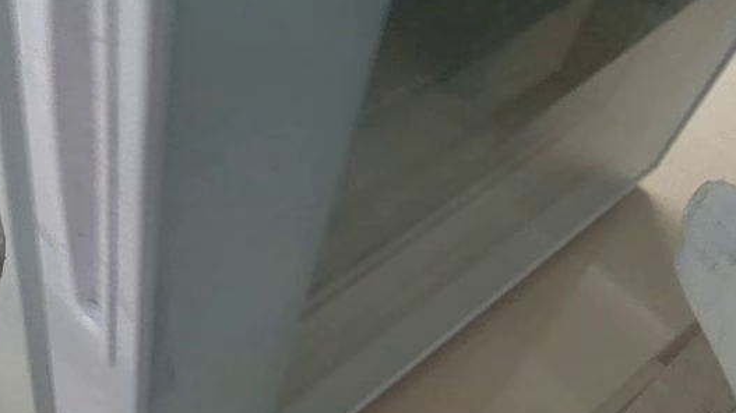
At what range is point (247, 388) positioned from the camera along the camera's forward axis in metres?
0.283

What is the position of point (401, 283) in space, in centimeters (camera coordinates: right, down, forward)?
(1.0, 2.9, 33.8)

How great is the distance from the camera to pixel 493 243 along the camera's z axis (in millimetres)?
398

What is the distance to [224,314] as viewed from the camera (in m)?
0.232

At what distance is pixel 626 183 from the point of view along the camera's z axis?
1.755ft

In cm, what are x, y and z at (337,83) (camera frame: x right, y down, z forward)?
(-0.8, -2.6, 20.2)

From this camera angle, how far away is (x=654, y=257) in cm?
55.1

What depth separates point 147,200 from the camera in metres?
0.173

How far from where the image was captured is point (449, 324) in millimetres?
438

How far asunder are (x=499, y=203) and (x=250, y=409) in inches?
5.16

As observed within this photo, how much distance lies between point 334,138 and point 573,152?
210mm

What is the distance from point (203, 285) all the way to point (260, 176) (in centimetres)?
3.1

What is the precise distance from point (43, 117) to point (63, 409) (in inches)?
4.81

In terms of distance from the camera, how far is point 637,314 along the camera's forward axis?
518mm

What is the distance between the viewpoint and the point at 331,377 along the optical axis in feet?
1.137

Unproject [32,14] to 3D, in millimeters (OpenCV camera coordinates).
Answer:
(-60, -34, 160)
